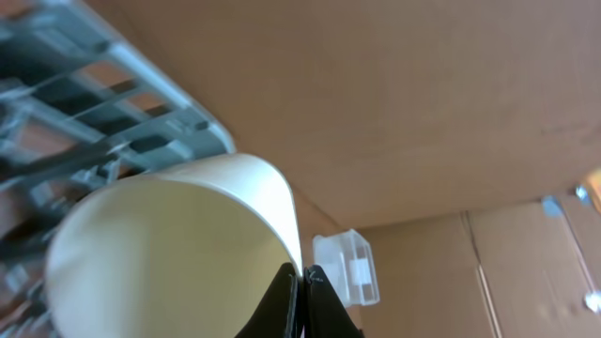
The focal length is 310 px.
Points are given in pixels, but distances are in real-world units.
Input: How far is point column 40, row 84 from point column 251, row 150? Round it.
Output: around 39 cm
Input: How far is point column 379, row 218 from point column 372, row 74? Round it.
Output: around 80 cm
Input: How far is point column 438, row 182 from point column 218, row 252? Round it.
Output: around 75 cm
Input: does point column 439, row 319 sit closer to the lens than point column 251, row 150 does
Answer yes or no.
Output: no
